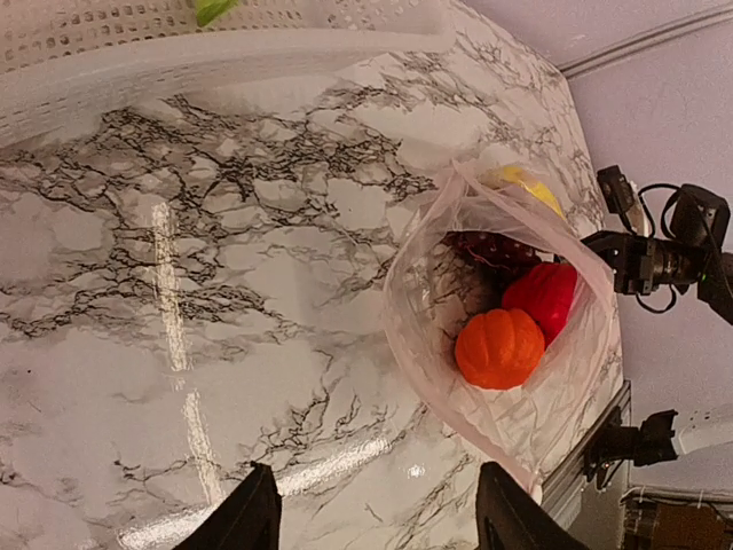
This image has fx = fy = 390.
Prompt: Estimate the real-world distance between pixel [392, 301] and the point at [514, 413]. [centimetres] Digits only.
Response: 20.7

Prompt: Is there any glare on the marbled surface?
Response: Yes, bright streaks of reflected light show on the left side and near the bottom.

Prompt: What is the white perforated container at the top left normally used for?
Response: Holding or draining items

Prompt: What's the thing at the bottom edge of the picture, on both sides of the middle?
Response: Those are the black fingers of the gripper.

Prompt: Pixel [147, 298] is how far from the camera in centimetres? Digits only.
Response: 19.3

